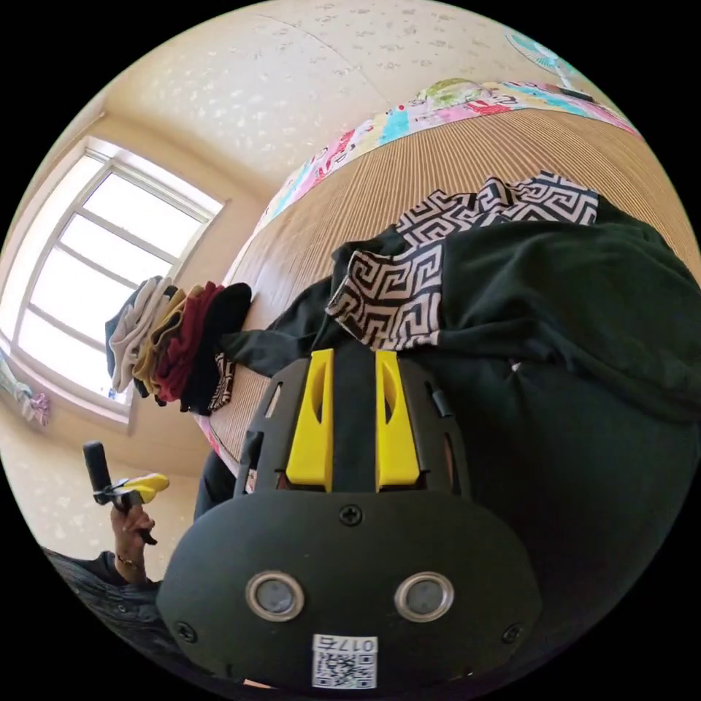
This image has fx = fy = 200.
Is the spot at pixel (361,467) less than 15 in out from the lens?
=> Yes
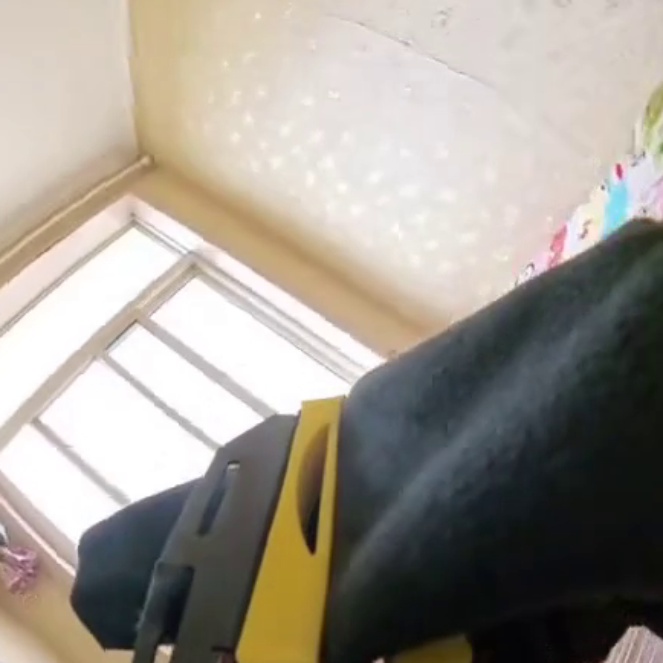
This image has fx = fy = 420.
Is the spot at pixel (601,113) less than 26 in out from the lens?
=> No
